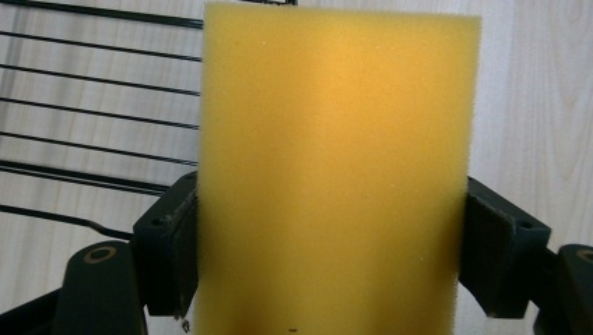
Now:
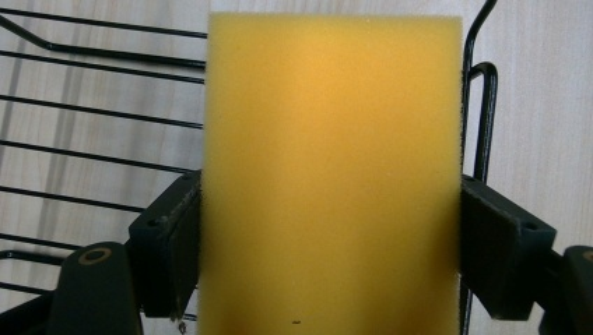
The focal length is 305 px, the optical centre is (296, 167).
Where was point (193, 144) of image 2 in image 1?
[111, 64]
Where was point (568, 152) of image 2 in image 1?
hidden
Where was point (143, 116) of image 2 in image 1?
[74, 43]
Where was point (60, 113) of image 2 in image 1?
[10, 40]
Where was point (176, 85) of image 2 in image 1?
[101, 20]
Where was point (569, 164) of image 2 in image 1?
hidden
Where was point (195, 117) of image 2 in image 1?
[113, 44]
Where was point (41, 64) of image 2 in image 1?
out of view
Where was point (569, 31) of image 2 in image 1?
out of view
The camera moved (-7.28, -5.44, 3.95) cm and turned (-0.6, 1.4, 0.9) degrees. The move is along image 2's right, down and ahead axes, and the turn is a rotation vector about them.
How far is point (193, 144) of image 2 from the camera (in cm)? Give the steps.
Same point in image 1: (111, 64)
Lens distortion: small
Without the rotation = (111, 64) rotated by (0.6, -1.4, -0.9) degrees = (98, 62)
Disparity in x = 98 - 193 = -95 px
Pixels from centre = 98 - 296 = -198 px
Depth = (focal length × move right - pixels from centre × move ahead) / disparity = (305 × (-7.28) - (-198) × 3.95) / (-95) = (-2220.4 - (-782.1)) / (-95) = -1438.3 / (-95) = 15.1 cm
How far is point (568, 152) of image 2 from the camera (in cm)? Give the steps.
Same point in image 1: hidden, so can't triangulate
Depth ≈ 14.8 cm
